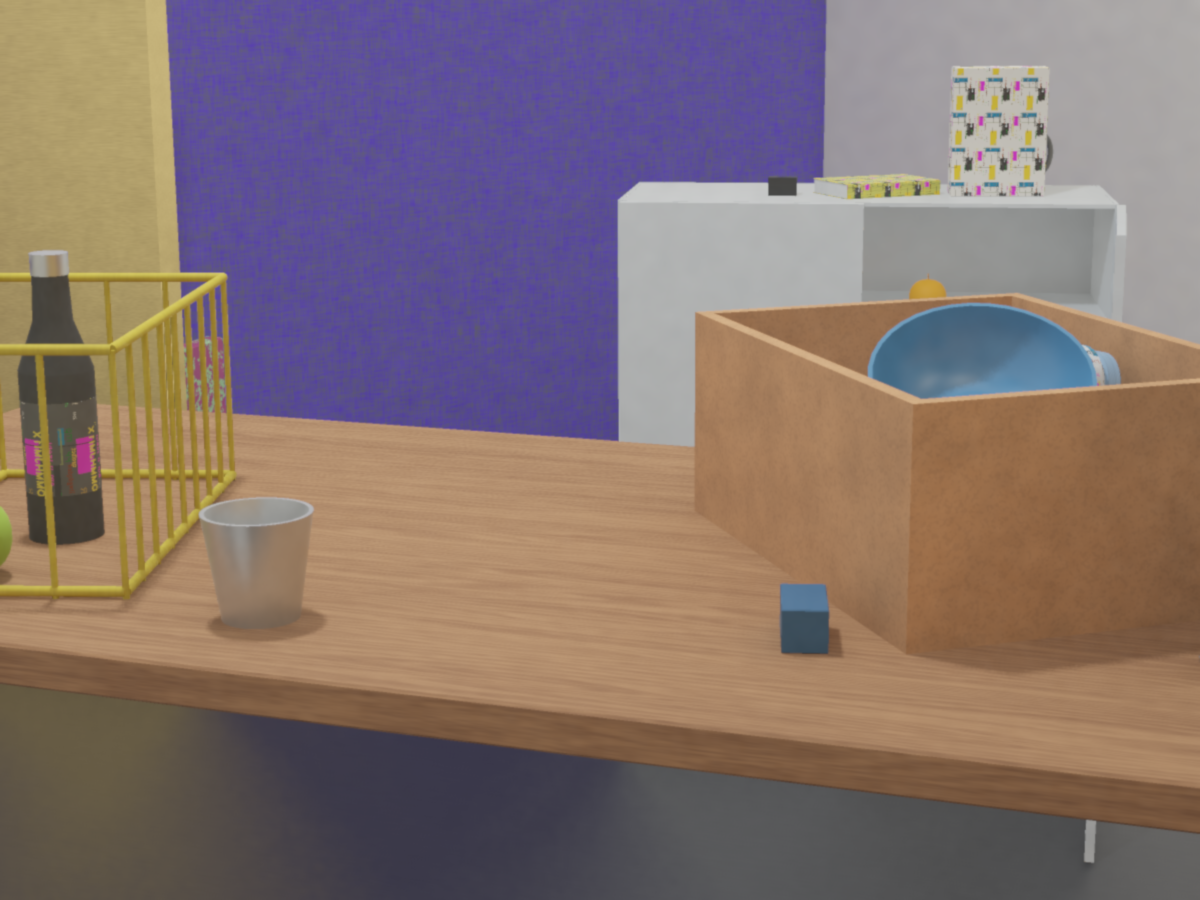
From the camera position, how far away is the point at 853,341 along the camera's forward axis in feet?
5.657

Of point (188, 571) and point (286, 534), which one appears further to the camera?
point (188, 571)

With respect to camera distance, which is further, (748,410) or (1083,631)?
(748,410)

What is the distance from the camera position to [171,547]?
1.604 metres

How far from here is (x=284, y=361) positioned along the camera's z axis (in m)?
5.163

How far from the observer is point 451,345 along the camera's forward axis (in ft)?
17.925

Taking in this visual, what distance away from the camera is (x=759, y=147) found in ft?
19.694

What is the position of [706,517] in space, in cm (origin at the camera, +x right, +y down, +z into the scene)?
(8.9, 5.6, 169.8)

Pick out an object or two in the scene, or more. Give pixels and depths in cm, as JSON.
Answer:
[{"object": "bottle", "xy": [63, 414], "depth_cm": 161.0}]

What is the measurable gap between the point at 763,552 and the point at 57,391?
22.40 inches

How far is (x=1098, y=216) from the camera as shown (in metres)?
3.506

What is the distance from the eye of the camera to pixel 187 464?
6.238ft

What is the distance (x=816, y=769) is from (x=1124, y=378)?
545 mm

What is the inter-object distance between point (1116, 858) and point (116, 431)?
2109mm

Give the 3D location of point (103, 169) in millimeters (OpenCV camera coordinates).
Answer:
(-907, -512, 3719)

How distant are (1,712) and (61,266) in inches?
92.89

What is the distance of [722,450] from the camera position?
165.1 cm

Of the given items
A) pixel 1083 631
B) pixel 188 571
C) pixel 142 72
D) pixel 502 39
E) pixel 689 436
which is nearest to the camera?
pixel 1083 631
